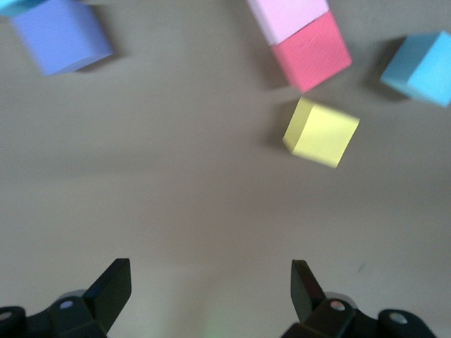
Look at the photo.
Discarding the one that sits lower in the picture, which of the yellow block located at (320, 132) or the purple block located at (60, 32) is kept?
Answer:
the purple block
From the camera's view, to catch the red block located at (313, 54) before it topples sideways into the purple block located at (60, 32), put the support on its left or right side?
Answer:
left
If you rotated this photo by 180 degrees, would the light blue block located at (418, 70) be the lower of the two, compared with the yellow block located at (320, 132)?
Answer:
yes
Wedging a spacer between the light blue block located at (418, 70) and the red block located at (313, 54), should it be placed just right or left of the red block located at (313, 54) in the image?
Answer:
right
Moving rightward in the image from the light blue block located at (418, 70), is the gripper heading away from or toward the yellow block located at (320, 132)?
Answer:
away from
